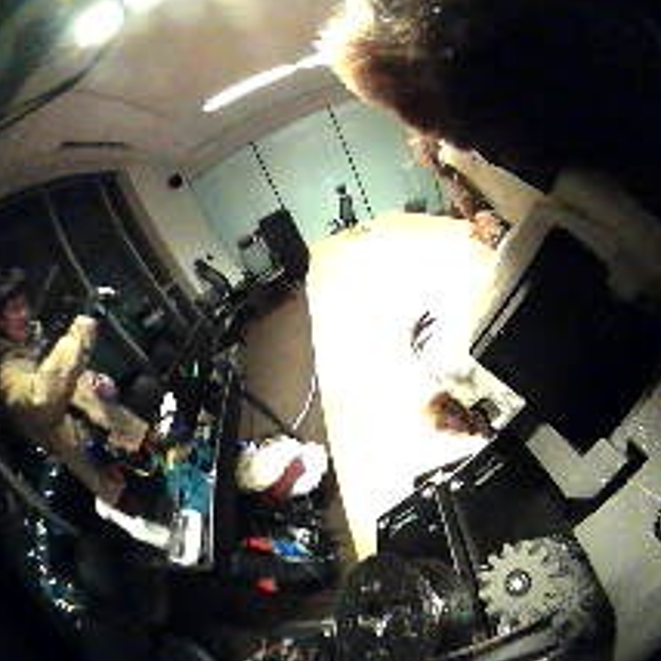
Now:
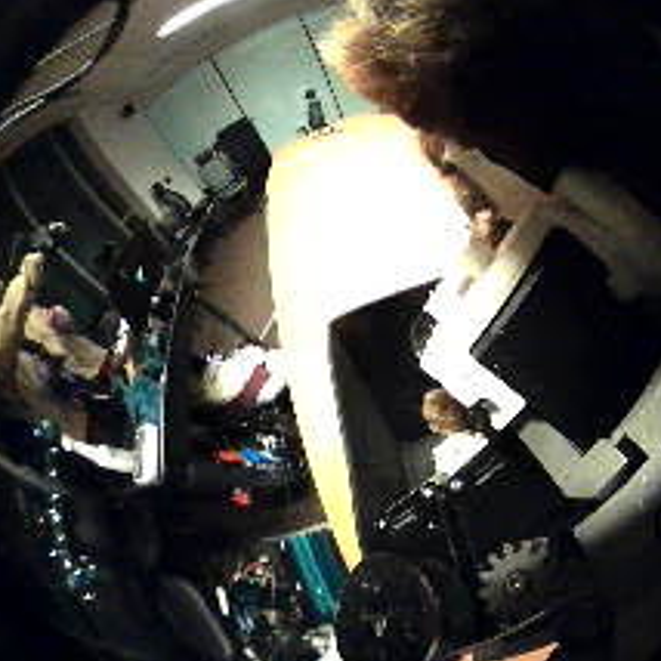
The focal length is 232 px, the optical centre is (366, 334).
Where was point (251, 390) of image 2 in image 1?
[285, 482]
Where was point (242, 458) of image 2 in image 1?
[273, 547]
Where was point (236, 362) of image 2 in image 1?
[270, 453]
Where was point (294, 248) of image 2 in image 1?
[341, 357]
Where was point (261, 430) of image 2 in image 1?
[293, 523]
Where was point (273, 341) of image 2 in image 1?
[308, 432]
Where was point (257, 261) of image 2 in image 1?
[293, 349]
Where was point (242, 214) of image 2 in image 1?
[279, 302]
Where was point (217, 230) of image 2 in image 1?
[255, 314]
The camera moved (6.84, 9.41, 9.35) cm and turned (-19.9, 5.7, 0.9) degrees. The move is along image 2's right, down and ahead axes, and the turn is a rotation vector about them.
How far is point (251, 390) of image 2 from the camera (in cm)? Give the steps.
In image 1: (285, 482)
Lens distortion: too large to triangulate
Depth by eye ≈ 107.5 cm
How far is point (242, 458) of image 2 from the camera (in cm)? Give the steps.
In image 1: (273, 547)
Lens distortion: too large to triangulate
Depth by eye ≈ 84.7 cm
